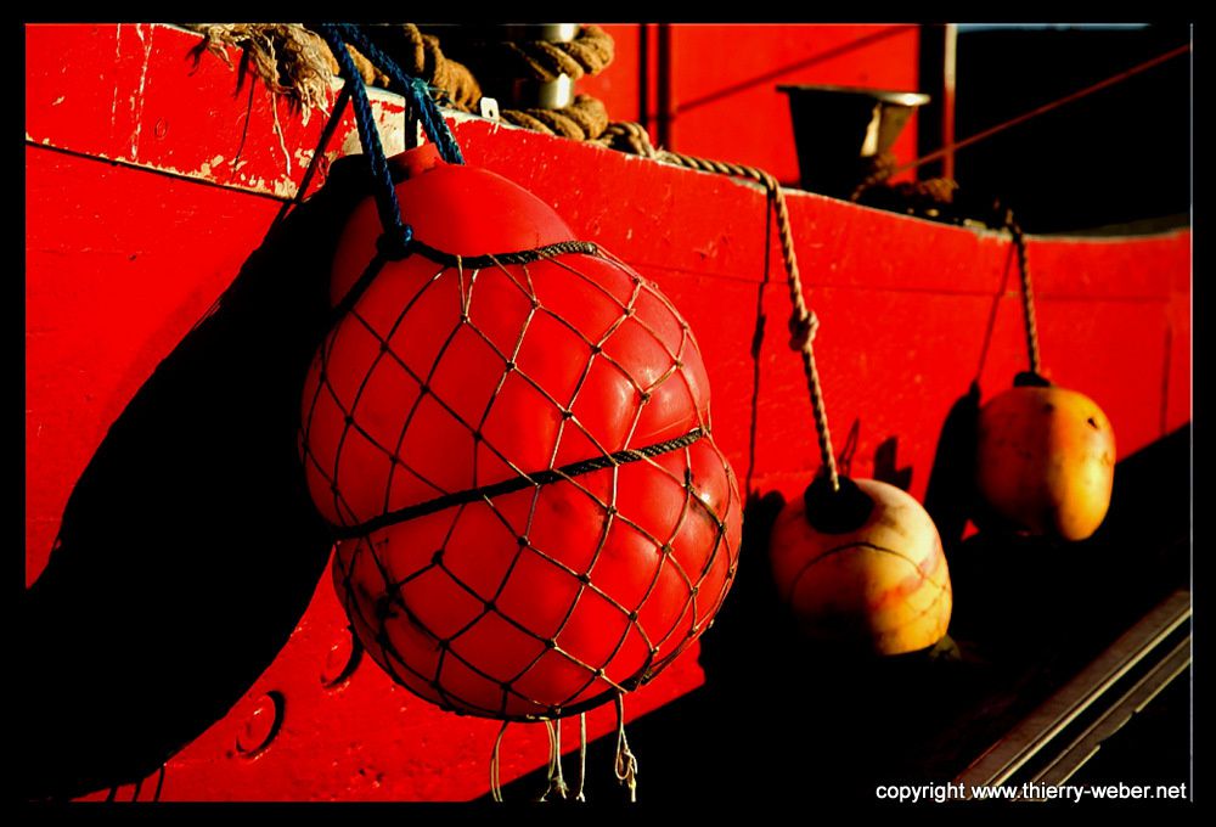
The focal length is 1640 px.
Q: Tell which is farther away: the buoy rope at 788,256 or the metal funnel.
A: metal funnel
Q: To pick up the metal funnel, how wide is it across? Measure in metres. Leave out the unit.
A: 0.33
